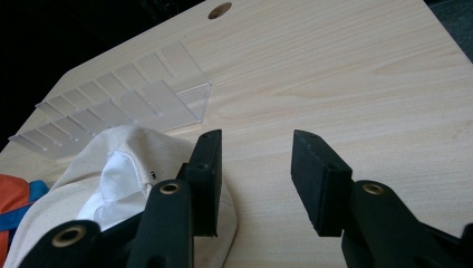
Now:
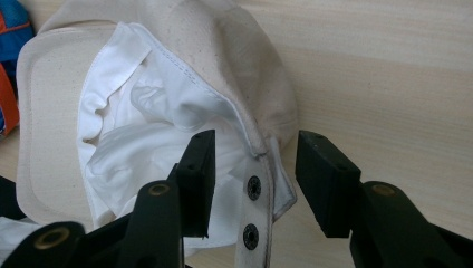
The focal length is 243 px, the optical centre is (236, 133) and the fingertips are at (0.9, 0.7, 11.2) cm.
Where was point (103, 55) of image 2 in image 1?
[89, 202]
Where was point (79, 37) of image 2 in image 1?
[75, 190]
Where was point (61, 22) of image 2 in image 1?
[64, 181]
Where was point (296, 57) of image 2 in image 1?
[233, 167]
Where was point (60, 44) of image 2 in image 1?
[59, 198]
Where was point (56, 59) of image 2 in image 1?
[52, 214]
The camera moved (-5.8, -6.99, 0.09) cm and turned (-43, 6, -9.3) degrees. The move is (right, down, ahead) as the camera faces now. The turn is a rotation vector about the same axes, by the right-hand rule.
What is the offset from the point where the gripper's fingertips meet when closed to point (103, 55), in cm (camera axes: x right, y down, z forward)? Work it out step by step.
In image 1: (89, 202)
Lens distortion: small
Without the rotation = (89, 202) rotated by (43, -6, 9.3) degrees = (35, -28)
Parallax in y = -28 - 55 = -83 px
Pixels from centre = -28 - 133 = -161 px
Depth = (focal length × move down - pixels from centre × move ahead) / parallax = (243 × (-6.99) - (-161) × 0.09) / (-83) = (-1698.57 - (-14.49)) / (-83) = -1684.08 / (-83) = 20.3 cm
Right of the camera = (x - centre x) × depth / focal length = (103 - 236) × 20.3 / 243 = -11.1 cm
Down from the camera = (y - centre y) × depth / focal length = (55 - 133) × 20.3 / 243 = -6.5 cm
Offset = (right, down, depth) - fingertips = (-11.1, -6.5, 20.3) - (0.9, 0.7, 11.2) = (-12.0, -7.2, 9.1) cm
Between the fingers? no
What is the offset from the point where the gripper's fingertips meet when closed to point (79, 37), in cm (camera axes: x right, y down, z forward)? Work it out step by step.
In image 1: (75, 190)
Lens distortion: small
Without the rotation = (75, 190) rotated by (43, -6, 9.3) degrees = (9, -50)
Parallax in y = -50 - 37 = -87 px
Pixels from centre = -50 - 133 = -183 px
Depth = (focal length × move down - pixels from centre × move ahead) / parallax = (243 × (-6.99) - (-183) × 0.09) / (-87) = (-1698.57 - (-16.47)) / (-87) = -1682.1 / (-87) = 19.3 cm
Right of the camera = (x - centre x) × depth / focal length = (79 - 236) × 19.3 / 243 = -12.5 cm
Down from the camera = (y - centre y) × depth / focal length = (37 - 133) × 19.3 / 243 = -7.6 cm
Offset = (right, down, depth) - fingertips = (-12.5, -7.6, 19.3) - (0.9, 0.7, 11.2) = (-13.4, -8.3, 8.1) cm
Between the fingers? no
